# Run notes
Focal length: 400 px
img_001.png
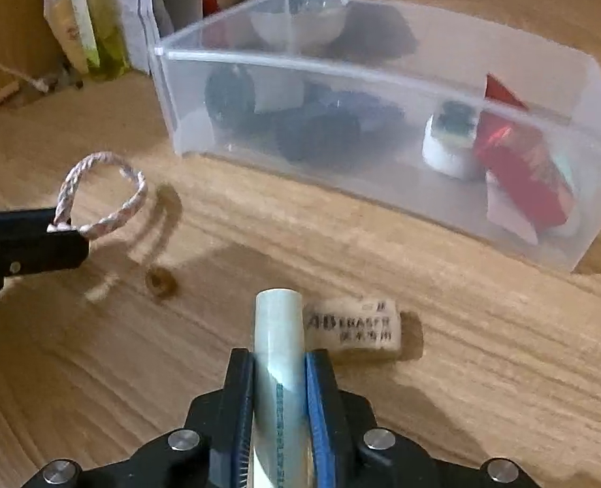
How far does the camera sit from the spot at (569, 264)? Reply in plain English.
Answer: I'd say 0.171 m.
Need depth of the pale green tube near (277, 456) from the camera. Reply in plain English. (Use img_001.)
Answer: Around 0.095 m.
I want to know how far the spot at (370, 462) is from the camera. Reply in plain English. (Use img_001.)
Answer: That's 0.069 m.
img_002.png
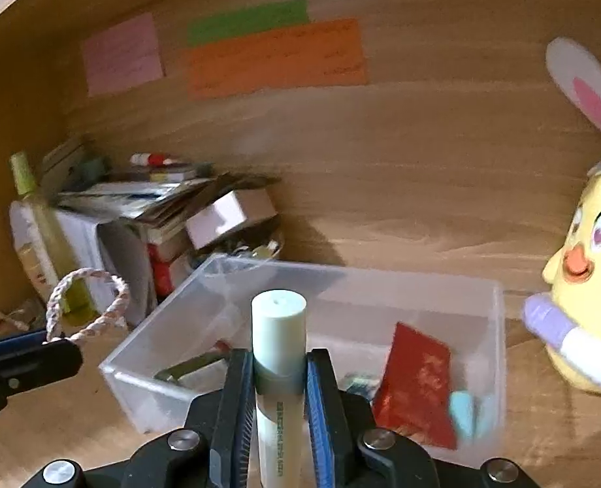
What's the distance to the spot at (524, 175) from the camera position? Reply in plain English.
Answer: Estimated at 0.328 m.
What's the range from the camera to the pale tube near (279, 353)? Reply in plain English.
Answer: Its depth is about 0.111 m.
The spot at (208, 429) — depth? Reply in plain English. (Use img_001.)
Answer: Roughly 0.077 m.
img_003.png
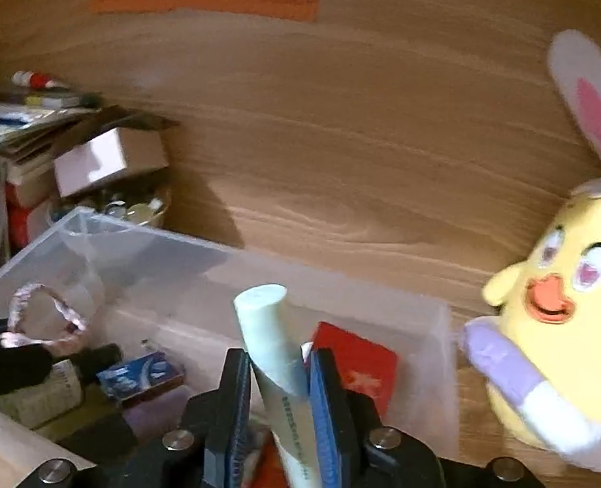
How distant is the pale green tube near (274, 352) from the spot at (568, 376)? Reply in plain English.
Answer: Looks like 0.167 m.
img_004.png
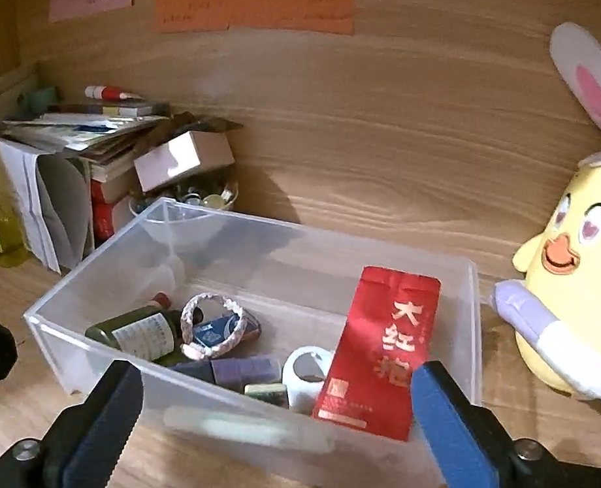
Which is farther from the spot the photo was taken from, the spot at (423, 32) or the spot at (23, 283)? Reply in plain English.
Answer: The spot at (23, 283) is further away.
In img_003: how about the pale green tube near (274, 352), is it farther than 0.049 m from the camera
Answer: Yes
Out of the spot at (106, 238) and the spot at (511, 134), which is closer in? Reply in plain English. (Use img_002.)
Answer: The spot at (511, 134) is nearer the lens.
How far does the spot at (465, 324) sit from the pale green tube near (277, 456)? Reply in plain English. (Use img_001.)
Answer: About 0.102 m, straight-line.
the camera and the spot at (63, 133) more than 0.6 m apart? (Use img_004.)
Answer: No
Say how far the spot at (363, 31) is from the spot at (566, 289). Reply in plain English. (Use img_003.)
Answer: Approximately 0.214 m.
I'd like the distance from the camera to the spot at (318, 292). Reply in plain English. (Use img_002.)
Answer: The spot at (318, 292) sits about 0.347 m away.
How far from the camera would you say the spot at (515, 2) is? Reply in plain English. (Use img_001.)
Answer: I'd say 0.290 m.
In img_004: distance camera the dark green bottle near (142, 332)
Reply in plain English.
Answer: About 0.238 m from the camera.
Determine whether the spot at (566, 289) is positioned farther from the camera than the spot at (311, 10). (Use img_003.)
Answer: No
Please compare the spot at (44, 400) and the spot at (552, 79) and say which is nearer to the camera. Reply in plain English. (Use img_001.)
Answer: The nearer one is the spot at (44, 400).
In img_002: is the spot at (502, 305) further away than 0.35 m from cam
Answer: No
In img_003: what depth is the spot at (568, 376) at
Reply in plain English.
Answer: I'd say 0.172 m.
